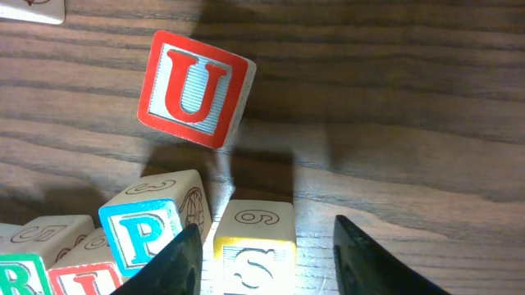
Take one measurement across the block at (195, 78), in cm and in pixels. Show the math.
Real size ≈ 3.0 cm
Edge pixels: (177, 136), (207, 45)
Apparent size = √((207 − 177)² + (136 − 45)²) = 96 px
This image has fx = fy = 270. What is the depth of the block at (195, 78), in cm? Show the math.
Depth = focal length × real size / apparent size = 270 × 3.0 / 96 = 8.4 cm
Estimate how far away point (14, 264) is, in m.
0.10
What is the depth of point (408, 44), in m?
0.10
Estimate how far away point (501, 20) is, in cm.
9.8
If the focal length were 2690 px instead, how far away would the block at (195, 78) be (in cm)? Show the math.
Depth = focal length × real size / apparent size = 2690 × 3.0 / 96 = 84.1 cm
